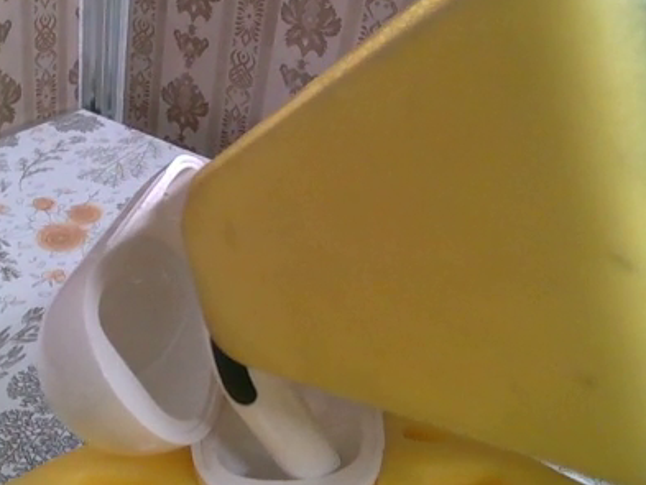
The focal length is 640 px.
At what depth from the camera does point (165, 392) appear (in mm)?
72

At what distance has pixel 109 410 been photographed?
0.219 feet

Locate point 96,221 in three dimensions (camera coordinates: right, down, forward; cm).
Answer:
(-19.8, -1.9, 54.5)

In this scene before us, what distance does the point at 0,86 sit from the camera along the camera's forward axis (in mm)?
655

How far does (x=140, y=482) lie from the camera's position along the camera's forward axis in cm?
7.2

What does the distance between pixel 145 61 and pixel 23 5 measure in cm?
15.5

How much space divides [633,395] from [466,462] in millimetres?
41

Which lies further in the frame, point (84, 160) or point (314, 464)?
point (84, 160)

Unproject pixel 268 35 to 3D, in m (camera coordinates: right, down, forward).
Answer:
(-0.059, -0.222, 0.671)

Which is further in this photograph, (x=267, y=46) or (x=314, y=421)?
(x=267, y=46)

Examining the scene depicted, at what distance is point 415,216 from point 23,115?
762 mm

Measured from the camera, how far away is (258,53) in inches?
26.95

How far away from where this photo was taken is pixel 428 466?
0.07m

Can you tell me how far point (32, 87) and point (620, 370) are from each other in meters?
0.77

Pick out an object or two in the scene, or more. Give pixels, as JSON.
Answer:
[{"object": "open charging case", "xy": [130, 351]}]

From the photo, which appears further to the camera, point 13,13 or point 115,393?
point 13,13

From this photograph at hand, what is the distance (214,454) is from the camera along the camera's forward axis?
72 mm

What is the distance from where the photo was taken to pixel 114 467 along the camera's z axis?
0.07 metres
